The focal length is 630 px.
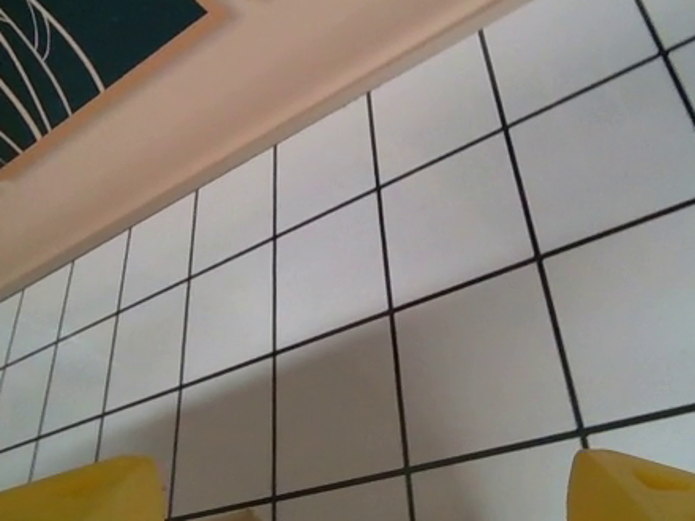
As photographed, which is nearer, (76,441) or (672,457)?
(672,457)

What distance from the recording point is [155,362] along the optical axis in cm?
53.0

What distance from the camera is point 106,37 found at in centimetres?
49.8

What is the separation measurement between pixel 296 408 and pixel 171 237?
252 mm

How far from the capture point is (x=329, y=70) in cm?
53.2

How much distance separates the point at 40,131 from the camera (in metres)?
0.58

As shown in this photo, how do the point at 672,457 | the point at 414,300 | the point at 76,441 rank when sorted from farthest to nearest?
1. the point at 76,441
2. the point at 414,300
3. the point at 672,457

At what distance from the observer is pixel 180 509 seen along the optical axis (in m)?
0.44

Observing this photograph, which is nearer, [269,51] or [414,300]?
[414,300]

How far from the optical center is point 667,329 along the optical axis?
11.76 inches

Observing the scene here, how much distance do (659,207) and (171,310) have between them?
15.55 inches

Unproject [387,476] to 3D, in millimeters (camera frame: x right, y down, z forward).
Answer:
(23, 124, 357)

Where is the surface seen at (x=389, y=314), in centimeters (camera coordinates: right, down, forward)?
(2.7, 3.5, 40.2)

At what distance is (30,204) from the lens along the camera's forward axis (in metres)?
0.67

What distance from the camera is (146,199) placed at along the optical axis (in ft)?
2.14

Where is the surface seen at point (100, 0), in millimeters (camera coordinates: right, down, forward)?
(-188, -197, 471)

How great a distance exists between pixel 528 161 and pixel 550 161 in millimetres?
15

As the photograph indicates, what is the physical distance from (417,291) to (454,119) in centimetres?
12.8

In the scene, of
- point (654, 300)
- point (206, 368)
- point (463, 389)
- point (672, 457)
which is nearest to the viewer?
point (672, 457)

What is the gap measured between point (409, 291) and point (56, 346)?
0.42 m

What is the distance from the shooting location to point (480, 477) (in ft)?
1.06

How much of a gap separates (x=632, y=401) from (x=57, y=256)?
643 mm

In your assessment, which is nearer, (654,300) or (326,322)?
(654,300)
